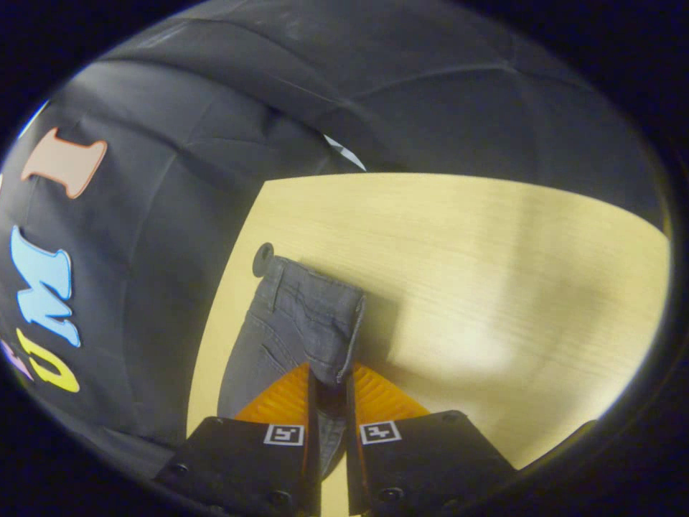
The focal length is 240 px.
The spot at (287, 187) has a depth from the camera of 362 mm.
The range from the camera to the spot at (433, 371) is 127 mm.
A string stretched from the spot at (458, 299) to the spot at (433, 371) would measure 57 mm.
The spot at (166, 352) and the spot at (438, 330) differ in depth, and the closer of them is the spot at (438, 330).
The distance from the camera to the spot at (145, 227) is 382 mm.
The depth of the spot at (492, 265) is 133 mm.
